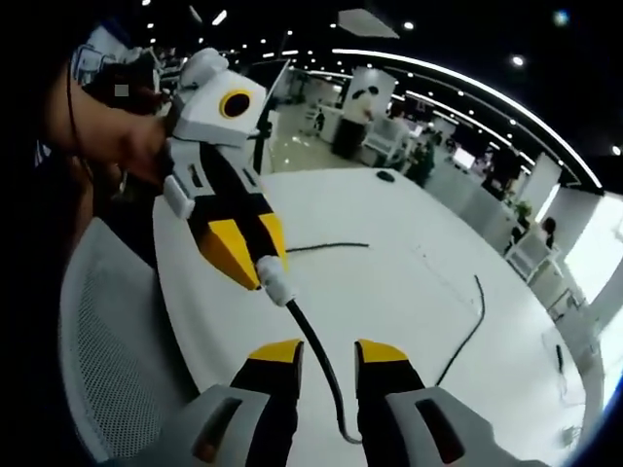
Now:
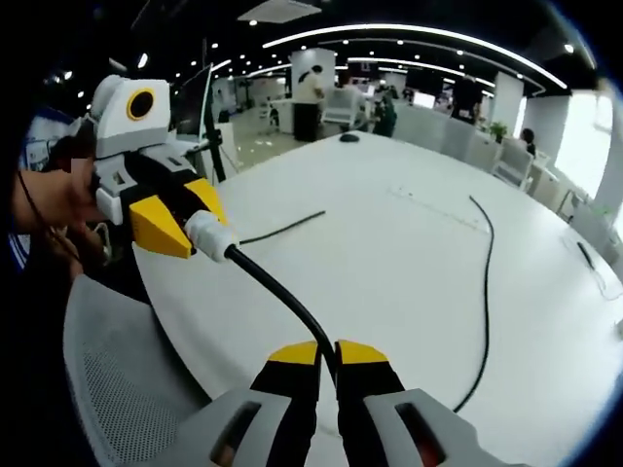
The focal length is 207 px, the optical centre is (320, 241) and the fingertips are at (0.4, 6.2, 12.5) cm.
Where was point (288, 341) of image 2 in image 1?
[272, 341]
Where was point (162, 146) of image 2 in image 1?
[238, 150]
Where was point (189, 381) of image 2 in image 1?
[176, 357]
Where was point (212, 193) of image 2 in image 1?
[279, 231]
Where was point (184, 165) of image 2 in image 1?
[260, 187]
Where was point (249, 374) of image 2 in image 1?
[236, 368]
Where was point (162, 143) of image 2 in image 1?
[239, 147]
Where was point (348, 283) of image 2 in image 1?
[349, 318]
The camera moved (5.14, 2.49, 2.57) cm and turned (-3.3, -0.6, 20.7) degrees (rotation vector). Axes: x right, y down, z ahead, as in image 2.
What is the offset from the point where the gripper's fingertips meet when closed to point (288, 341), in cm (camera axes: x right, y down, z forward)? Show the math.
Match in image 1: (272, 341)
Lens distortion: too large to triangulate
Depth by eye ≈ 24.0 cm
Right of the camera ≈ -4.1 cm
Down from the camera ≈ 12.9 cm
From the fingertips = (right, down, depth) − fingertips = (-4.1, 12.9, 24.0) − (0.4, 6.2, 12.5) = (-4.5, 6.7, 11.5) cm
Would closing now pinch that exact spot? no
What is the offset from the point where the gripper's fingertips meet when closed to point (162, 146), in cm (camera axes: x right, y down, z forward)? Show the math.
Match in image 1: (238, 150)
Lens distortion: too large to triangulate
Depth by eye ≈ 13.5 cm
Right of the camera ≈ -14.9 cm
Down from the camera ≈ -8.9 cm
From the fingertips = (right, down, depth) − fingertips = (-14.9, -8.9, 13.5) − (0.4, 6.2, 12.5) = (-15.3, -15.1, 1.0) cm
Would closing now pinch that exact spot? no
